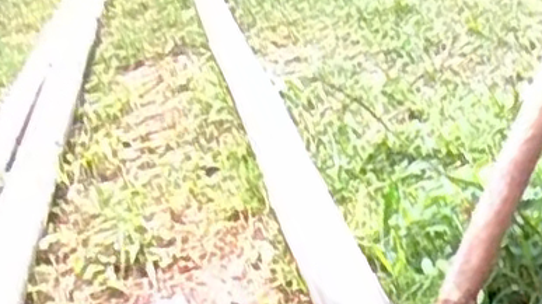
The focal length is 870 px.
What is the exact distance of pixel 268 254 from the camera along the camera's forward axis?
116.7 cm

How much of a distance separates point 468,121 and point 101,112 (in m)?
0.769

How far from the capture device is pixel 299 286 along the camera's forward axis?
109.0 centimetres

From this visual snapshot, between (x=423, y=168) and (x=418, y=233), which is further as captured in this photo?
(x=423, y=168)

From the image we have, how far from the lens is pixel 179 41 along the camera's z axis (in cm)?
208.3

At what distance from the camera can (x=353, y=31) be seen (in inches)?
76.54

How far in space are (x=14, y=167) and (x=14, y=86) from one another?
23.59 inches

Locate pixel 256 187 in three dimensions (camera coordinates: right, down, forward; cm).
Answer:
(-2.1, 5.3, 132.0)

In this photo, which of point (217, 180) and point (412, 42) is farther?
point (412, 42)

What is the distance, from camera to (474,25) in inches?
73.77

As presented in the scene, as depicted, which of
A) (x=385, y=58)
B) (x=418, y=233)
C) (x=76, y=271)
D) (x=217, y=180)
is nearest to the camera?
(x=418, y=233)

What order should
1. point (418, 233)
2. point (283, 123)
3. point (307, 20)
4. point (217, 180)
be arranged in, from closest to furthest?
point (418, 233) → point (217, 180) → point (283, 123) → point (307, 20)

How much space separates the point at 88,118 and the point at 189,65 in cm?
27.3

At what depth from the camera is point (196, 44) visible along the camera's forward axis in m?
2.050

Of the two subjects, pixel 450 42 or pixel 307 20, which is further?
pixel 307 20

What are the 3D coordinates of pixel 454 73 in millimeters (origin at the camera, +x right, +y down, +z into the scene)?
(355, -152, 1663)

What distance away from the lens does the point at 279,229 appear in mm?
1200

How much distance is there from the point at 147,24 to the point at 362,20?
598 mm

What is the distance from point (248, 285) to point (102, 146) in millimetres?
609

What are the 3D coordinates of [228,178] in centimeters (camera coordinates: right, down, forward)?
(-6.6, 4.2, 137.9)

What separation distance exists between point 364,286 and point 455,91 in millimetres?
718

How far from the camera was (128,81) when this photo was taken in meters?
1.966

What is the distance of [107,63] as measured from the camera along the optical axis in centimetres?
211.2
